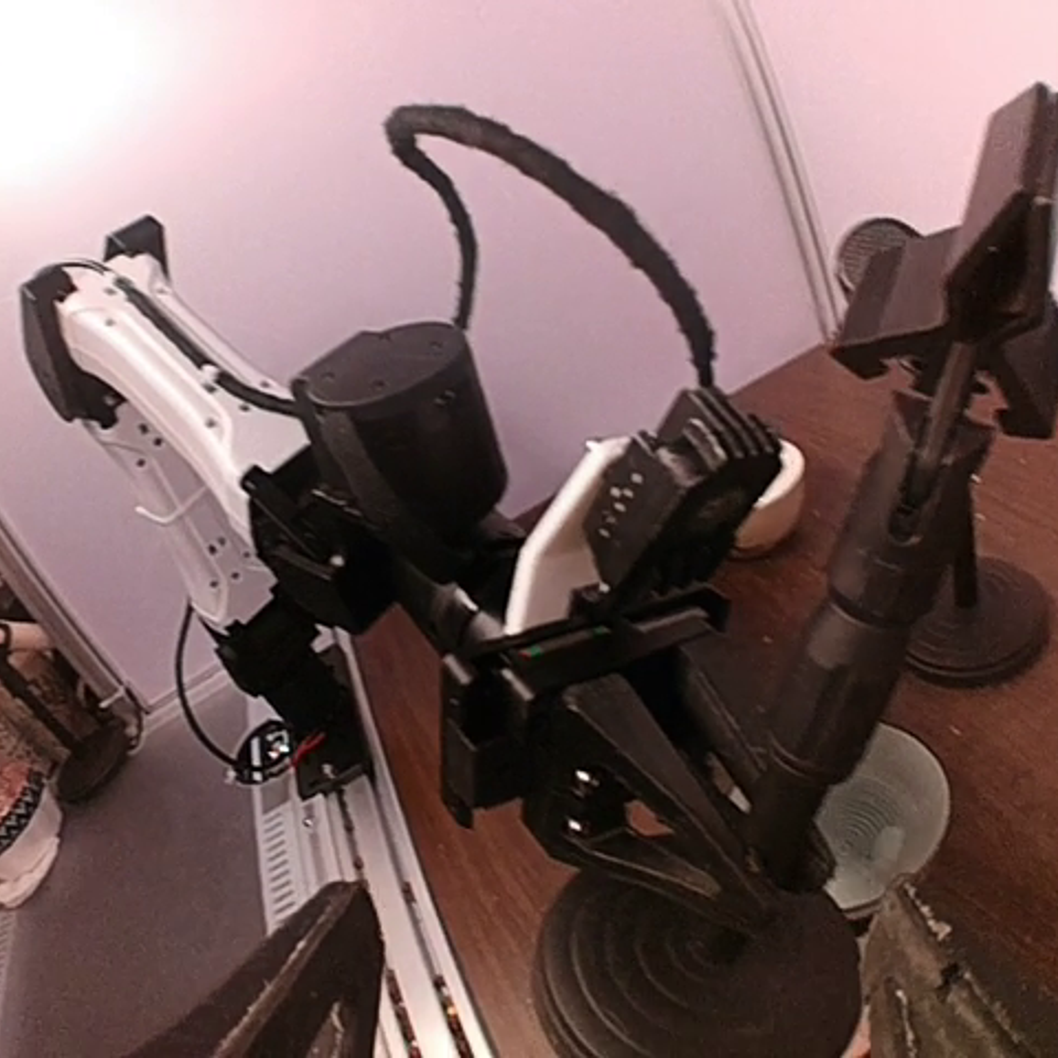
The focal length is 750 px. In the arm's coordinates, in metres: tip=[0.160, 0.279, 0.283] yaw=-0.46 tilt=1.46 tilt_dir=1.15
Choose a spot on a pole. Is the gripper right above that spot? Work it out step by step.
Pole: at (862, 640)
Where the gripper would land: below the image
Gap right in the image: about 0.046 m
Gap up in the image: about 0.056 m
Image right, in the arm's axes = (cos(yaw), sin(yaw)) = (cos(-0.46), sin(-0.46)) = (0.896, -0.444)
Image up, in the arm's axes = (-sin(yaw), cos(yaw)) = (0.444, 0.896)
Move = gap right * image right + gap up * image up = 0.046 * (0.896, -0.444) + 0.056 * (0.444, 0.896) = (0.066, 0.030) m
New position = tip + move = (0.160, 0.279) + (0.066, 0.030) = (0.226, 0.309) m
Distance to move = sqrt(0.066^2 + 0.030^2) = 0.072 m
Lined up (within 0.02 m)? 0.072 >= 0.02, so no
